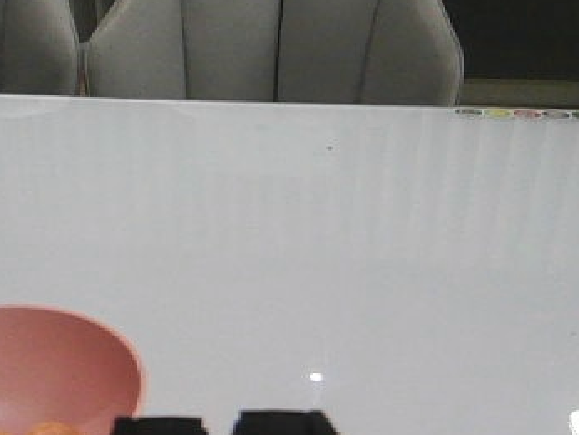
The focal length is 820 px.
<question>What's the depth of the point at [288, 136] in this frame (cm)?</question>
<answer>Depth: 77.2 centimetres.</answer>
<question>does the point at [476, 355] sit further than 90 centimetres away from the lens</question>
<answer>nope</answer>
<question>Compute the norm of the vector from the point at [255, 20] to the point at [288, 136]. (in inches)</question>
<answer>Close to 14.7 inches.</answer>
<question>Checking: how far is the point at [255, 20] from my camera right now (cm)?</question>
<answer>The depth is 109.4 centimetres.</answer>
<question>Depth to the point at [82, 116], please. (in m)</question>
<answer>Depth: 0.817 metres.</answer>
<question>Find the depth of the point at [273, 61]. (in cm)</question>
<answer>The point at [273, 61] sits about 110.6 centimetres away.</answer>
